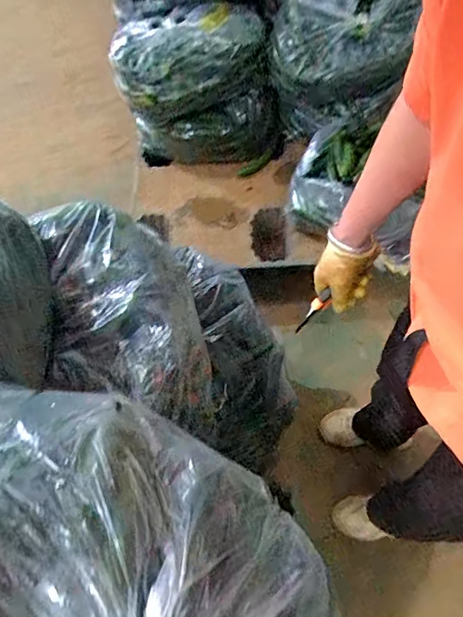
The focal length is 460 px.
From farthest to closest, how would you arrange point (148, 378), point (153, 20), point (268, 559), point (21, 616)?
point (153, 20) > point (148, 378) > point (268, 559) > point (21, 616)

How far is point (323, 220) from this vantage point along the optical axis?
1.325 m

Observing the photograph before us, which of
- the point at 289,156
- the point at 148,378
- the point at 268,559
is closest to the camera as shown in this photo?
the point at 268,559

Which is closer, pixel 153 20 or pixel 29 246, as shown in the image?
pixel 29 246

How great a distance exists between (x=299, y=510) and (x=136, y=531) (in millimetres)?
836

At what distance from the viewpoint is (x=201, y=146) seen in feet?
5.052

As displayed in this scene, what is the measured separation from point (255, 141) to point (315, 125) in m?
0.210

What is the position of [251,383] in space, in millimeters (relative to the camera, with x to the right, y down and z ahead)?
(39, 144, 877)

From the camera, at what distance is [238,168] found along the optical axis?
1586mm

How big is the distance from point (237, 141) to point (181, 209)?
0.974 ft

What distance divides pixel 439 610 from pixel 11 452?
3.675 feet

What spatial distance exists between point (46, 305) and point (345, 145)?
1046mm

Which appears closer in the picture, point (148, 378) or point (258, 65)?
point (148, 378)

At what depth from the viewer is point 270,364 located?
923mm

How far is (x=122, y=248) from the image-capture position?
0.700m

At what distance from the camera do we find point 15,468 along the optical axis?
383 millimetres

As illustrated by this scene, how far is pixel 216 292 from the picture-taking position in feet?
2.967

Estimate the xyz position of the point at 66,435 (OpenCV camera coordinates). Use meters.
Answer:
(-0.150, 0.116, 0.420)

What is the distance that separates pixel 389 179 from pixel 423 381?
241 mm

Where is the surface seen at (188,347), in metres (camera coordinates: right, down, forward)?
(-0.065, 0.059, 0.699)

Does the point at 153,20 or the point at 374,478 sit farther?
the point at 153,20

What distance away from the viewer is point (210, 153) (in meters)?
1.556

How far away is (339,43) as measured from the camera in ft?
4.386
